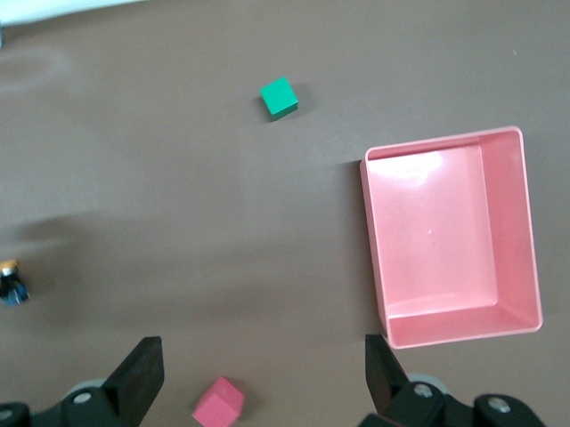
Depth reading at pixel (435, 205) in millimetres?
=> 628 millimetres
Kindly provide the distance between pixel (73, 274) and pixel (31, 332). In millimetres, please.
=> 145 millimetres
What's the camera's distance to pixel (31, 332) in millimetres?
=> 665 millimetres
Tell me if pixel (346, 207) is beyond 960 millimetres from the camera.
=> nope
